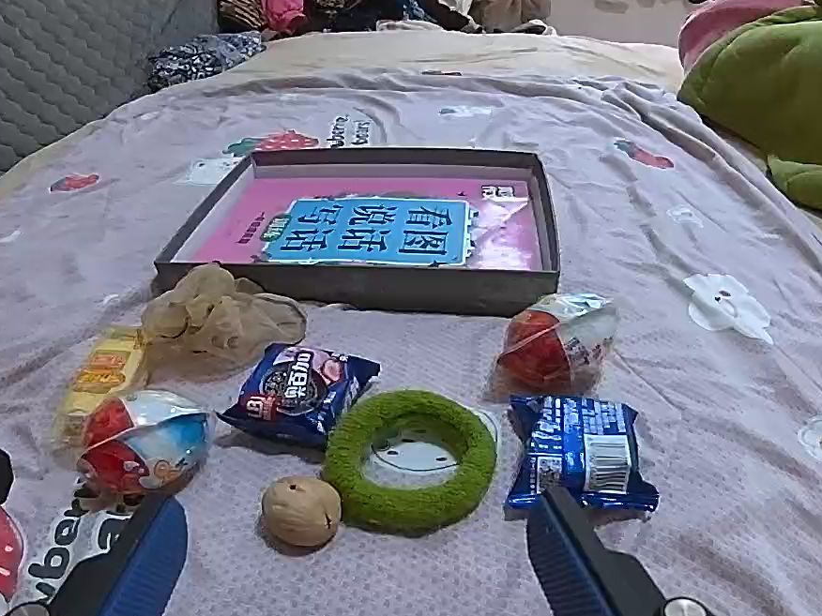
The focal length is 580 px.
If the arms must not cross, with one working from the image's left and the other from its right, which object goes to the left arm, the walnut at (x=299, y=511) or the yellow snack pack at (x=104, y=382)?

the yellow snack pack

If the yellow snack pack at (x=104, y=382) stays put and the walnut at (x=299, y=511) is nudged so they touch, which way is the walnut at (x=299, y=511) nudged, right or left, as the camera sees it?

left

